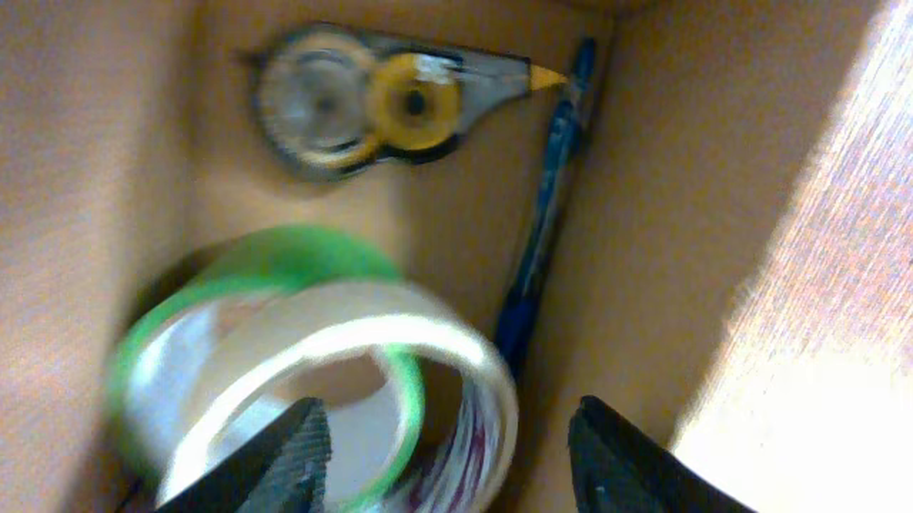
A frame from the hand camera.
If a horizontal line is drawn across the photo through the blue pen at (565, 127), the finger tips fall below it.
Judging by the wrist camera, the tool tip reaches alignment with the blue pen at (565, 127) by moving up.
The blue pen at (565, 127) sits 0.156 meters from the camera.
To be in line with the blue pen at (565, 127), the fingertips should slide 0.037 meters to the right.
